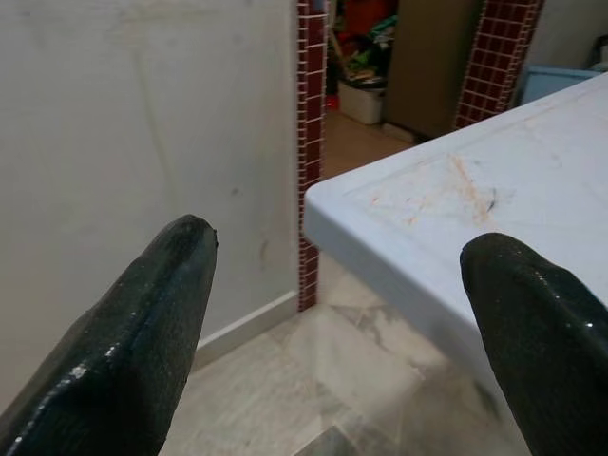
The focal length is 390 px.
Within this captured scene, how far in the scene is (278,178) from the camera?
0.89 m

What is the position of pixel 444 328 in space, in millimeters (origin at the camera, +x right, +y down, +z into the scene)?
(89, 66, 238)

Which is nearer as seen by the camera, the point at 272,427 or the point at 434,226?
the point at 434,226

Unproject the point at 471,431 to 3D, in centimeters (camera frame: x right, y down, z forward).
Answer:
(38.7, 47.4, 87.0)

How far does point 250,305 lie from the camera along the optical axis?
1022 mm

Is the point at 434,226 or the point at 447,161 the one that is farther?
the point at 447,161

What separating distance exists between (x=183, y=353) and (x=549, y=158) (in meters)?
0.44

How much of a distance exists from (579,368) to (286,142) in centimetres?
82.2

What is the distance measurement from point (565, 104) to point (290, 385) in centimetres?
82.0

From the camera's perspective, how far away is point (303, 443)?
33.93 inches

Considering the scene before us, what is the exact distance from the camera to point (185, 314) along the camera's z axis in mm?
78

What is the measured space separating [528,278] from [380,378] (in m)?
1.00

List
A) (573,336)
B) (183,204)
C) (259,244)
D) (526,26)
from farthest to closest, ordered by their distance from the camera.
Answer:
1. (526,26)
2. (259,244)
3. (183,204)
4. (573,336)

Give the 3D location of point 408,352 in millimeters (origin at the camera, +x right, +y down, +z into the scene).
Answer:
(290, 353, 1043)

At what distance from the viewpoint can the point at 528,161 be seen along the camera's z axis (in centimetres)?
39.3

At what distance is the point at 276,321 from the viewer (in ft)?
3.64

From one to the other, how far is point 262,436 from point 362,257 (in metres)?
0.75

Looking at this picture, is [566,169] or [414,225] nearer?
[414,225]

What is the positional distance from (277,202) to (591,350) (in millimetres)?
865

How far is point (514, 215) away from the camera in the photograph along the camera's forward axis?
0.31m

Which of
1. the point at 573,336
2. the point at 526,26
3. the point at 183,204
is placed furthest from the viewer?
the point at 526,26

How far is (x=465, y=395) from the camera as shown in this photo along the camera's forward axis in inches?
36.96

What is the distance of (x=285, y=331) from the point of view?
3.621 feet
